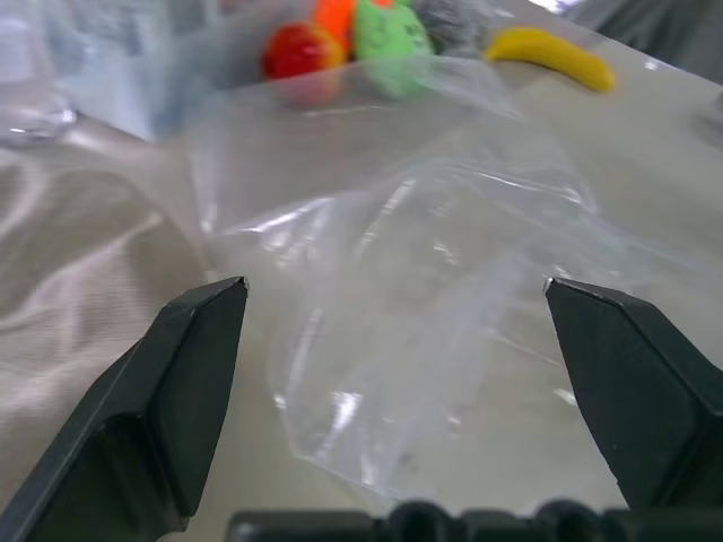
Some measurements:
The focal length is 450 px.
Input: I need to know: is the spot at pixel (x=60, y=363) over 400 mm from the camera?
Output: nope
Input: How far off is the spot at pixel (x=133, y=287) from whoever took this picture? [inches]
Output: The spot at pixel (x=133, y=287) sits about 8.3 in away.
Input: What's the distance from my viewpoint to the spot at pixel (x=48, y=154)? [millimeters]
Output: Roughly 260 mm.
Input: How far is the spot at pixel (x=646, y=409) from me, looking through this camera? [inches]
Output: It's 2.7 in away.
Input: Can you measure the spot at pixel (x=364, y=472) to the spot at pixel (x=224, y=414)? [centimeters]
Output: About 11.5 cm apart.
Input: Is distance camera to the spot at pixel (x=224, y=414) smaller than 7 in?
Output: yep
